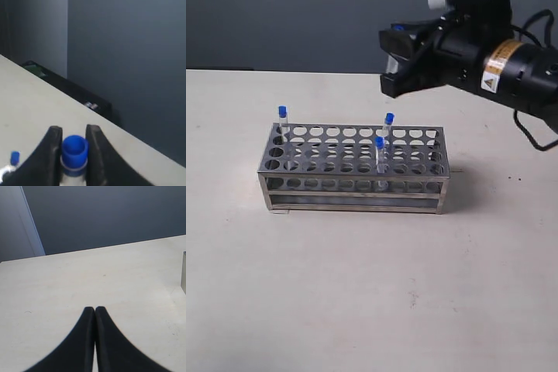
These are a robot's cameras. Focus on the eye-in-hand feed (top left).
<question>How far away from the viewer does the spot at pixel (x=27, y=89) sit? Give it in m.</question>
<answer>~0.680 metres</answer>
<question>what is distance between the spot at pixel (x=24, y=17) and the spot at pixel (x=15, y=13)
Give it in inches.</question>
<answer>~4.3 inches</answer>
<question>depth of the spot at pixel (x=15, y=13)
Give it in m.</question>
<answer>~1.370 metres</answer>
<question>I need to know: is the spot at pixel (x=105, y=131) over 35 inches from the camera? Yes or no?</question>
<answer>no</answer>
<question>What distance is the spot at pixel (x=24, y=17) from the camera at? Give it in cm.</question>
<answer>~130.7 centimetres</answer>
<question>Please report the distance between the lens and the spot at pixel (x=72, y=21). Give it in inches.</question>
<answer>~39.7 inches</answer>
